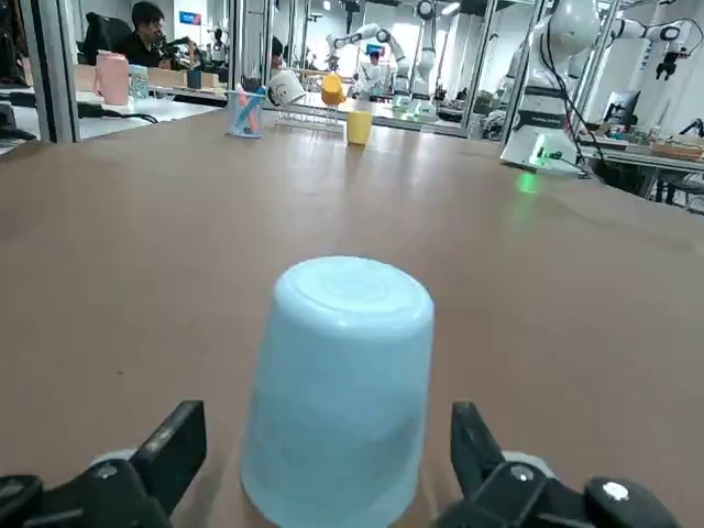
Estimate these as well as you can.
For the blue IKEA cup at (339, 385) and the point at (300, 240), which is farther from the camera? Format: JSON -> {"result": "point at (300, 240)"}
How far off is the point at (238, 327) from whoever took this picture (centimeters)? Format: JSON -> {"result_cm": 27}
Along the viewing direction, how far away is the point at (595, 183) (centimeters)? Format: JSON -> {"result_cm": 110}
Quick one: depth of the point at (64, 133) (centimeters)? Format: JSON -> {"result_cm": 65}
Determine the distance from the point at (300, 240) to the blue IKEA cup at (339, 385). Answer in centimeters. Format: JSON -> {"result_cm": 30}
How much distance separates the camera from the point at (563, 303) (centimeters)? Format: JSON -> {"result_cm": 37}
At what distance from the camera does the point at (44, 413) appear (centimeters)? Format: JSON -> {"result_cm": 18}
